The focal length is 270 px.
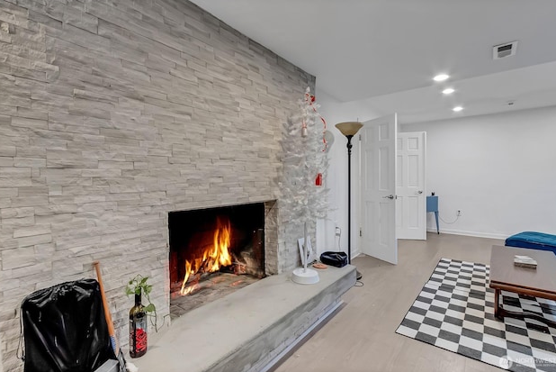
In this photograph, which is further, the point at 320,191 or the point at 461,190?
the point at 461,190

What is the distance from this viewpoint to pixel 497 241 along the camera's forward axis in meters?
5.06

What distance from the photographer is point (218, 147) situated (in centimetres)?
190

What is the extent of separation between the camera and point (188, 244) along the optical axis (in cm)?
219

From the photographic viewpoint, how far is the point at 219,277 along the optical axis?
2538mm

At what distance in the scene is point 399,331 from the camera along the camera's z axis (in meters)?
2.19

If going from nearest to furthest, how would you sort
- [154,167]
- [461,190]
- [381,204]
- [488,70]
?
[154,167] → [488,70] → [381,204] → [461,190]

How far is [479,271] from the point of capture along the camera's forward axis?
3492 mm

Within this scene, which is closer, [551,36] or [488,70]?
[551,36]

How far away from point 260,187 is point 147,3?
4.63 feet

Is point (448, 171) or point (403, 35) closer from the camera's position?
point (403, 35)

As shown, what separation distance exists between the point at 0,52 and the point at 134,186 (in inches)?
28.7

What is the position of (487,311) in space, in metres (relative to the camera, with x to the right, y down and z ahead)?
(1.91, 1.14, 2.49)

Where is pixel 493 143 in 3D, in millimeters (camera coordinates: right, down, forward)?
(4186, -821, 5287)

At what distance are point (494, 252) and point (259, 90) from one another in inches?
120

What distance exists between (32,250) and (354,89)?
3304 mm

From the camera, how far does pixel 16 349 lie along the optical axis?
1092 millimetres

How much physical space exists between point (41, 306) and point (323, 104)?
3197 mm

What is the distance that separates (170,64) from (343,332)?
229cm

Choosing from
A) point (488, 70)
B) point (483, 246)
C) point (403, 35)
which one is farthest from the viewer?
point (483, 246)

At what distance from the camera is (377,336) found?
2123 mm

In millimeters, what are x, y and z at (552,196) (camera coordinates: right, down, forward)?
(4838, 191, 4793)

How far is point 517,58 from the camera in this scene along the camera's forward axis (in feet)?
8.19
